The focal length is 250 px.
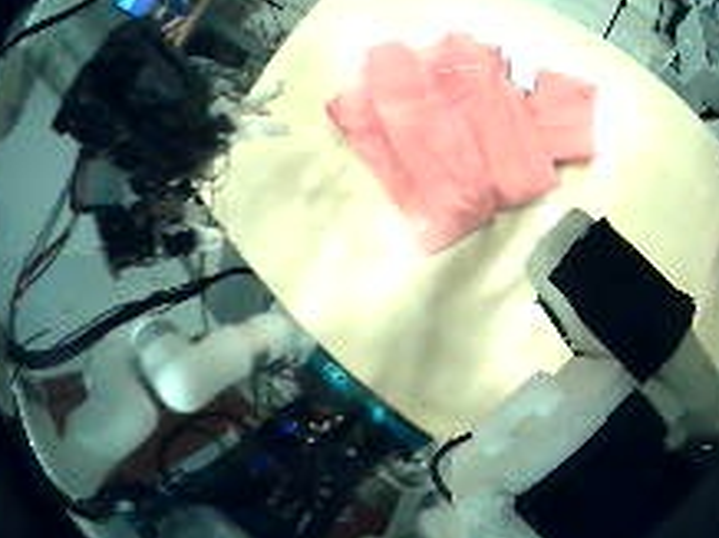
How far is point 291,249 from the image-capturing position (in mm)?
487

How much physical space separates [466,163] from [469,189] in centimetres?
3.4

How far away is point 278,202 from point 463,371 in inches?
17.94

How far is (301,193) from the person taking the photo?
45.9 cm

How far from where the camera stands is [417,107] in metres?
0.294

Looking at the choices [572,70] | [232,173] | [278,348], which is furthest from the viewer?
[232,173]

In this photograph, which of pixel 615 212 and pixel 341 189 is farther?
pixel 341 189

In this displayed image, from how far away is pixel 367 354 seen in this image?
444mm

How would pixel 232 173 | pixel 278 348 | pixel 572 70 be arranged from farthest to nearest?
pixel 232 173 → pixel 278 348 → pixel 572 70

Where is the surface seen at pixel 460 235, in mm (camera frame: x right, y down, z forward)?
(138, -43, 322)

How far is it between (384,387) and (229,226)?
489mm

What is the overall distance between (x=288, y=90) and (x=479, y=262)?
1.684ft

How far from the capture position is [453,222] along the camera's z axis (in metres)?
0.304

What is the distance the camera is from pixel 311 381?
592 mm

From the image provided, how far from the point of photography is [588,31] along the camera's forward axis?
0.549 feet

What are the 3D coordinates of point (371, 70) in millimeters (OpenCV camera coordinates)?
(3, -274, 282)

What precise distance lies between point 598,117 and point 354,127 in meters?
0.385

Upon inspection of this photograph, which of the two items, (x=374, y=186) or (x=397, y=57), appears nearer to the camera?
(x=397, y=57)

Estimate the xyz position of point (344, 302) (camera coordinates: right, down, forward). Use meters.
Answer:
(-0.027, 0.058, 0.448)

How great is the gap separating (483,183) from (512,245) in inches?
4.48

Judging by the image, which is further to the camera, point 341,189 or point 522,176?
point 341,189

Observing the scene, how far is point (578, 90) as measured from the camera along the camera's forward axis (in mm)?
209

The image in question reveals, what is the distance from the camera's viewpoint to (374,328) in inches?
16.90
